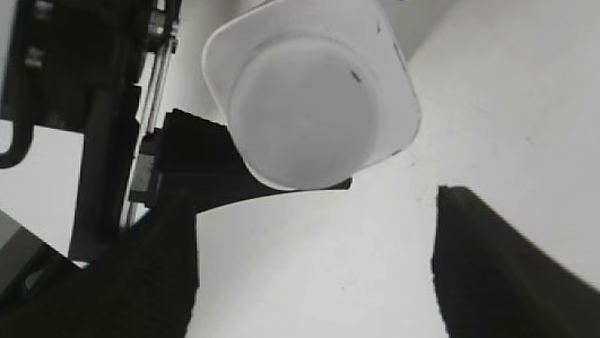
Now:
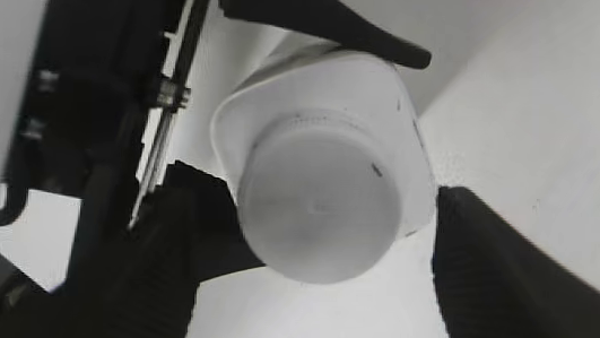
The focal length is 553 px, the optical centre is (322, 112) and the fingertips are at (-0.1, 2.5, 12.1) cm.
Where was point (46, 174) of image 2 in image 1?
[50, 108]
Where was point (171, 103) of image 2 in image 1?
[161, 33]
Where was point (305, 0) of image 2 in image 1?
out of view
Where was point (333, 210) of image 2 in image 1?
[317, 115]
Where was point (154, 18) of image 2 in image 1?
out of view
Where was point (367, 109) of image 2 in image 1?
[350, 30]
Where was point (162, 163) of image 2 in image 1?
[159, 103]
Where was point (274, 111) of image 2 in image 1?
[261, 36]
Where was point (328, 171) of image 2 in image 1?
[311, 80]
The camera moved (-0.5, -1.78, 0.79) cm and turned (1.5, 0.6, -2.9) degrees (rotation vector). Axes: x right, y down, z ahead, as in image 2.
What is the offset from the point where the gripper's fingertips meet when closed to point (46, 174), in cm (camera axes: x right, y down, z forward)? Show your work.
Same point in image 1: (50, 108)
Lens distortion: small
With the camera's turn undone = (50, 108) rotated by (-1.5, -0.6, 2.9) degrees = (43, 109)
Disparity in y = 109 − 174 = -65 px
Pixels from centre = 109 − 112 = -3 px
Depth = (focal length × move down − pixels from centre × move ahead) ÷ disparity = (553 × (-1.78) − (-3) × 0.79) ÷ (-65) = (-984.34 − (-2.37)) ÷ (-65) = -981.97 ÷ (-65) = 15.1 cm
Right of the camera = (x − centre x) × depth ÷ focal length = (46 − 322) × 15.1 ÷ 553 = -7.5 cm
Down from the camera = (y − centre y) × depth ÷ focal length = (174 − 112) × 15.1 ÷ 553 = 1.7 cm
From the fingertips = (right, down, depth) − fingertips = (-7.5, 1.7, 15.1) − (-0.1, 2.5, 12.1) = (-7.4, -0.8, 3.0) cm
Is that point where the fingertips would close? no
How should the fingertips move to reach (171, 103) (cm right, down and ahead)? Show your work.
Same point in image 1: (161, 33)
Lens distortion: small
With the camera's turn undone = (161, 33) rotated by (-1.5, -0.6, 2.9) degrees = (159, 39)
Disparity in y = 39 − 103 = -64 px
Pixels from centre = 39 − 112 = -73 px
Depth = (focal length × move down − pixels from centre × move ahead) ÷ disparity = (553 × (-1.78) − (-73) × 0.79) ÷ (-64) = (-984.34 − (-57.67)) ÷ (-64) = -926.67 ÷ (-64) = 14.5 cm
Right of the camera = (x − centre x) × depth ÷ focal length = (171 − 322) × 14.5 ÷ 553 = -4.0 cm
Down from the camera = (y − centre y) × depth ÷ focal length = (103 − 112) × 14.5 ÷ 553 = -0.2 cm
From the fingertips = (right, down, depth) − fingertips = (-4.0, -0.2, 14.5) − (-0.1, 2.5, 12.1) = (-3.9, -2.7, 2.4) cm
Is that point where the fingertips would close? no
